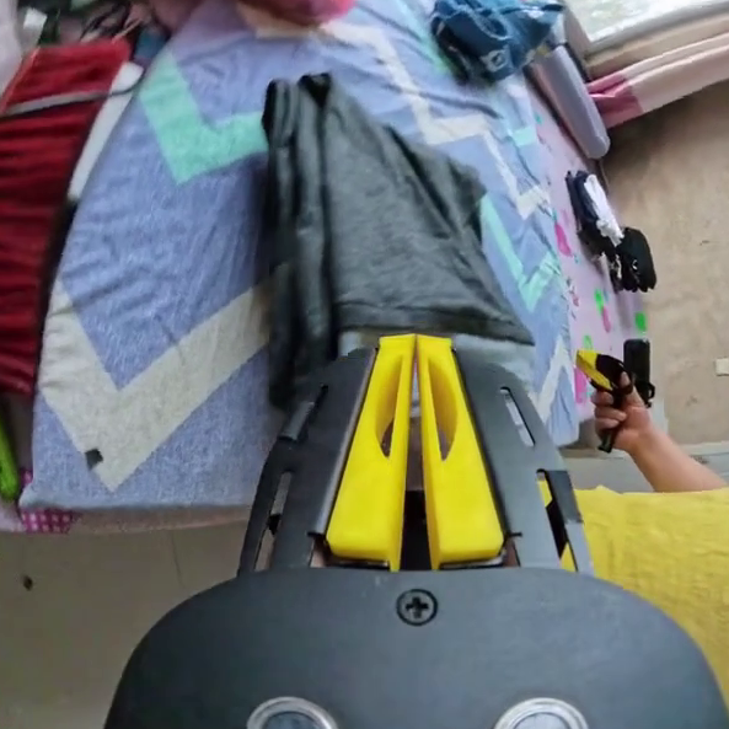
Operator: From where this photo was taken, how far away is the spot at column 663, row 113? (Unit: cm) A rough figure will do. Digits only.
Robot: 166
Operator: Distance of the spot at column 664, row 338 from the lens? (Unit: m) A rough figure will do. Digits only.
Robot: 1.98
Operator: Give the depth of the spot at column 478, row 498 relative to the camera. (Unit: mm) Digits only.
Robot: 70
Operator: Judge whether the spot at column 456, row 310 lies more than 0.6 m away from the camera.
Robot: No
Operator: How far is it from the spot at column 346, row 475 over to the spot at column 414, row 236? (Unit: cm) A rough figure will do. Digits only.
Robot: 27
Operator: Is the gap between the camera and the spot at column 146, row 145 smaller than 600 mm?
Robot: Yes
